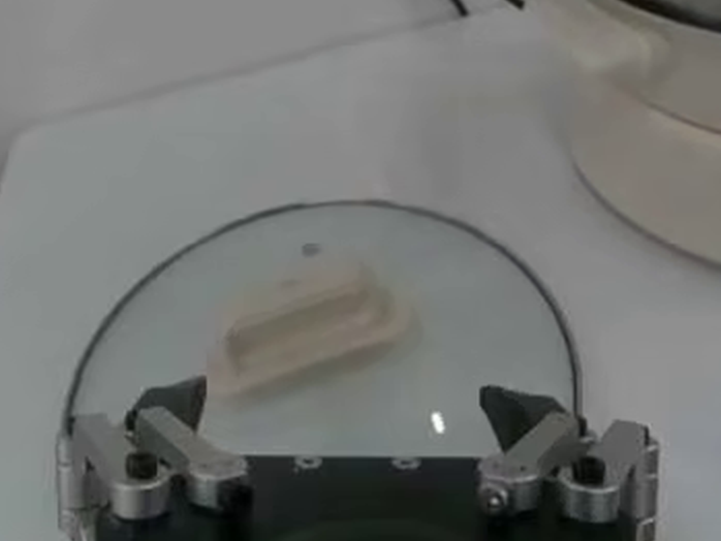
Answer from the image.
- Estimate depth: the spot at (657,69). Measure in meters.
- Around 0.348 m.
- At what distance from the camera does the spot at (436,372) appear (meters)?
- Around 0.364 m.
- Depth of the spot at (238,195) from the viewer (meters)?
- Around 0.506 m.
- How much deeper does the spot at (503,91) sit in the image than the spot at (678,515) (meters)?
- Around 0.269 m.
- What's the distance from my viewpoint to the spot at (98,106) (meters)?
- Around 0.632 m.
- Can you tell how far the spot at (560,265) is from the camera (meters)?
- Around 0.416 m.
